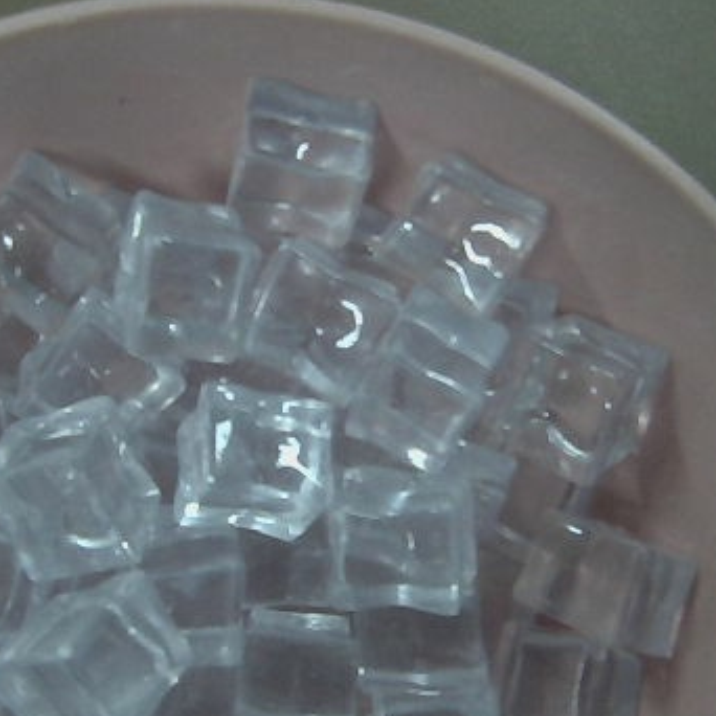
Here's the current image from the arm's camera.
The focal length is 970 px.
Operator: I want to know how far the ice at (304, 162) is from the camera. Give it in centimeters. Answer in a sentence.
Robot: The ice at (304, 162) lies at roughly 17.6 cm from the camera.
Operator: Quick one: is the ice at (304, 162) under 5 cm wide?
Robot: yes
